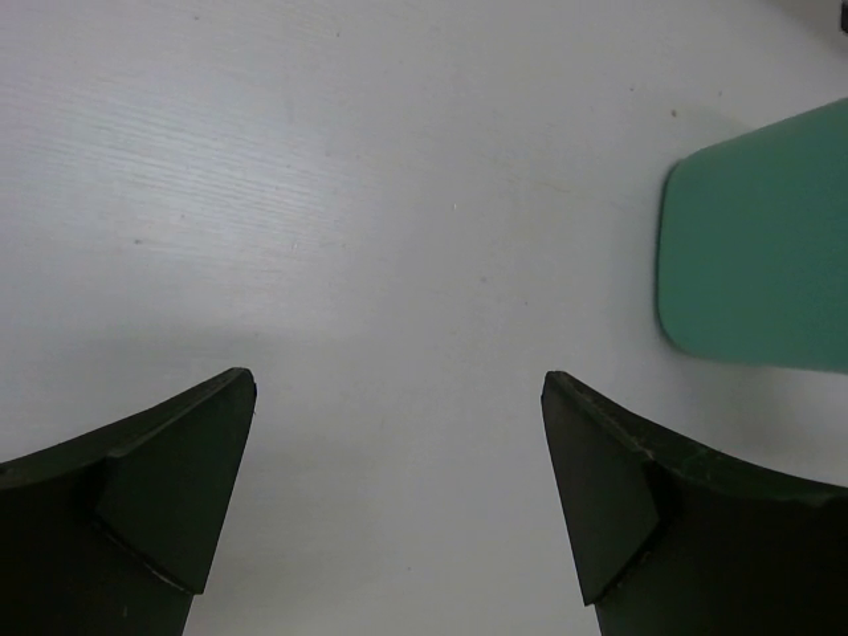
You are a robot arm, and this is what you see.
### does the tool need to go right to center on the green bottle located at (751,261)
Yes.

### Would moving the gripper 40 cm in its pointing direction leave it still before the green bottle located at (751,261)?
No.

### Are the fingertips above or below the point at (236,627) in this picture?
Above.

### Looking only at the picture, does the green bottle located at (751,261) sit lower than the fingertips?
No.

